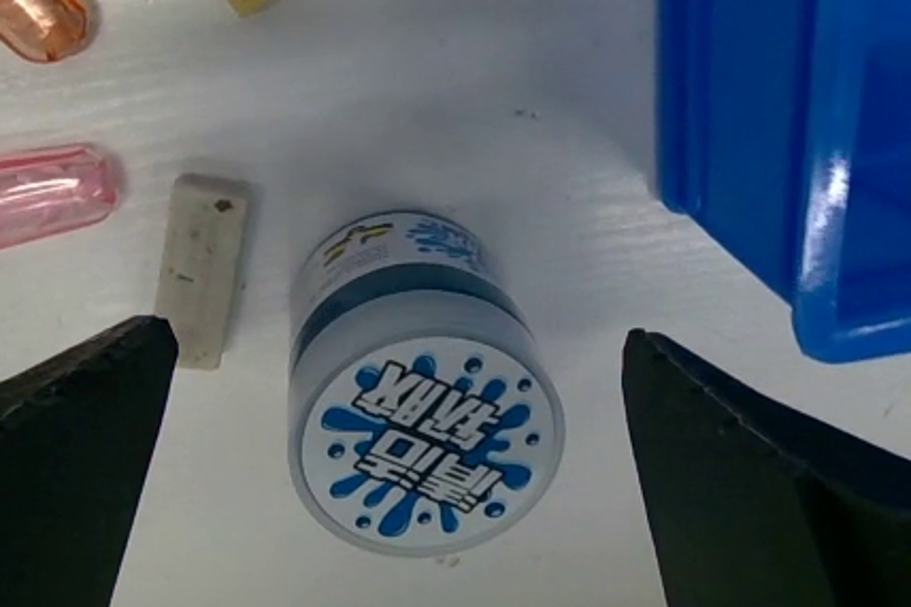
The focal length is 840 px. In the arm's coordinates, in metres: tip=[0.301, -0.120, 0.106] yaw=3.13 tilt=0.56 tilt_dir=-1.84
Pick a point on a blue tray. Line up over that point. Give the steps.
Blue tray: pixel (882, 94)
Going straight down, the gripper lands at: (353, 196)
Error right in the image ≈ 0.156 m
Error up in the image ≈ 0.028 m
Image right, in the arm's axes = (cos(yaw), sin(yaw)) = (cos(3.13), sin(3.13)) = (-1.000, 0.012)
Image up, in the arm's axes = (-sin(yaw), cos(yaw)) = (-0.012, -1.000)
Move = error right · image right + error up · image up = 0.156 · (-1.000, 0.012) + 0.028 · (-0.012, -1.000) = (-0.156, -0.026) m
New position = tip + move = (0.301, -0.120) + (-0.156, -0.026) = (0.145, -0.146) m
Length of the move = √((-0.156)² + (-0.026)²) = 0.158 m
Lined up before the move (within 0.02 m)? 0.158 ≥ 0.02, so no
